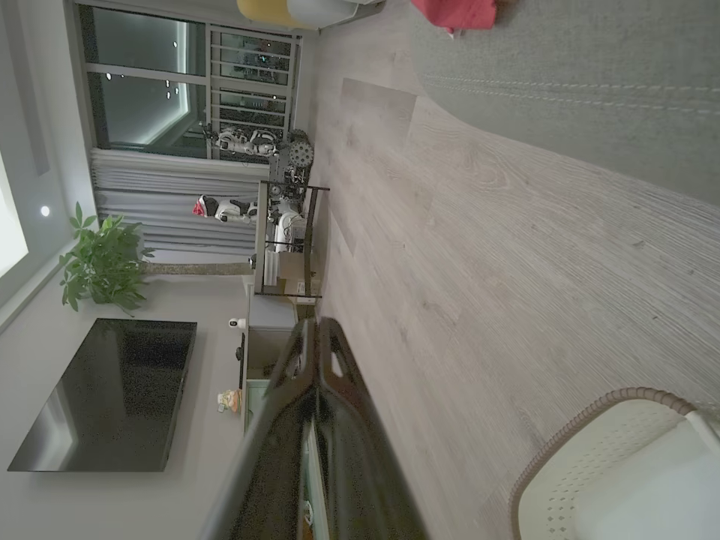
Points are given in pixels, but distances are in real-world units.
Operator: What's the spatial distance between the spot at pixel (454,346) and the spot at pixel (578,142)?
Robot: Somewhere around 2.3 ft.
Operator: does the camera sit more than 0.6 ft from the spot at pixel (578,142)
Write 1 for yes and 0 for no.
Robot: 1
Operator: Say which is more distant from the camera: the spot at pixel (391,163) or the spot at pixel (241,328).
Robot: The spot at pixel (241,328) sits farther back.
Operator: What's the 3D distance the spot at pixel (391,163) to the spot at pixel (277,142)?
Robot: It's about 6.9 ft.
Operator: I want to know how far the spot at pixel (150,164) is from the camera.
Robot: 11.3 ft.
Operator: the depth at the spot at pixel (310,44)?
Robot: Roughly 10.7 ft from the viewpoint.
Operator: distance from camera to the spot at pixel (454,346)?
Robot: It's roughly 3.1 ft from the lens.
